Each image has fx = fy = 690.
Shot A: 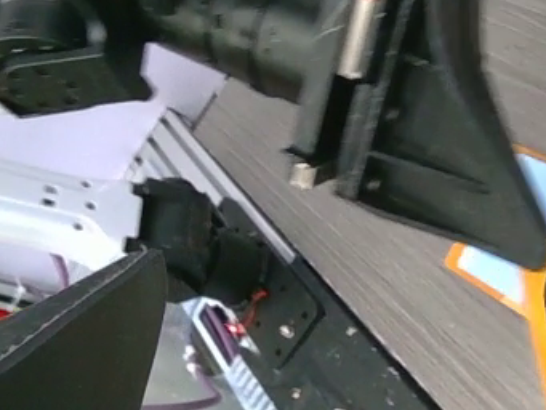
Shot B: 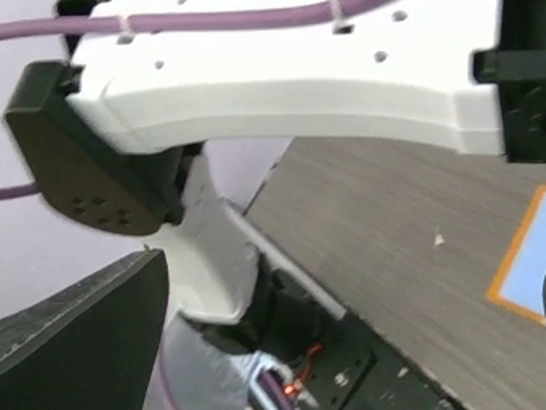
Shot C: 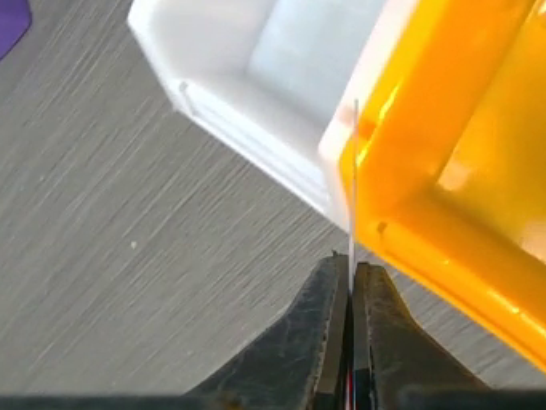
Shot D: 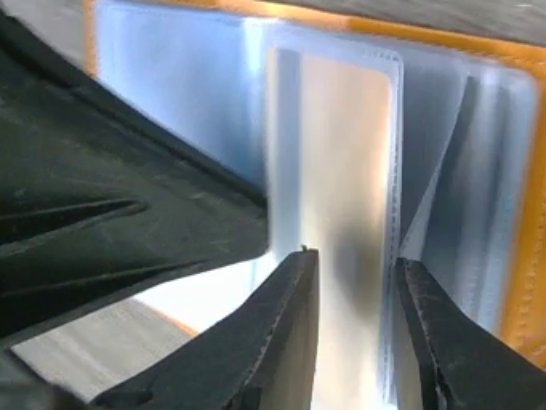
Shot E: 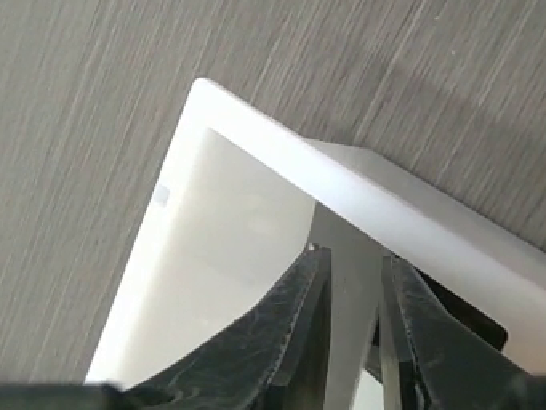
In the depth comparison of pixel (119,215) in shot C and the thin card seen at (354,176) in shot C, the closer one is the thin card seen at (354,176) in shot C.
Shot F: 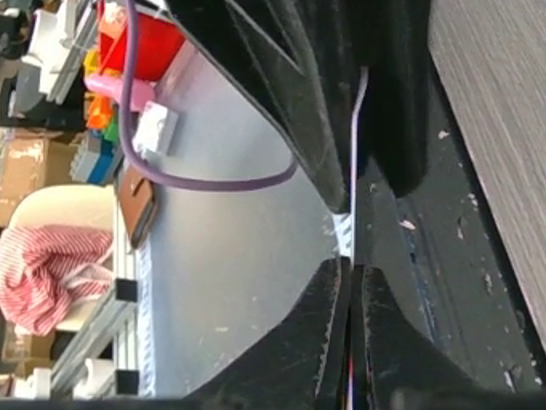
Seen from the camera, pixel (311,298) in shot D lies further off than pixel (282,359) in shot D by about 48 millimetres.
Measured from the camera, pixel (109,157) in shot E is 361 millimetres away.
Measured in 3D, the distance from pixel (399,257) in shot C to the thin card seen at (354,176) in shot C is 50 millimetres.
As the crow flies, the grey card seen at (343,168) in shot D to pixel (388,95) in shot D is 22 millimetres.
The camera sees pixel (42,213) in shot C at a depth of 477 millimetres.
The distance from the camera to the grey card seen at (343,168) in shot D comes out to 157 millimetres.
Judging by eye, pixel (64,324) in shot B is 107 millimetres from the camera.
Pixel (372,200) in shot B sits 707 millimetres from the camera.
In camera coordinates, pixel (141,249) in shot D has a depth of 171 millimetres.
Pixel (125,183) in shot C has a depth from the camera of 430 millimetres.
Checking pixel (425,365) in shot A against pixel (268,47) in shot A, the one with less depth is pixel (268,47) in shot A.
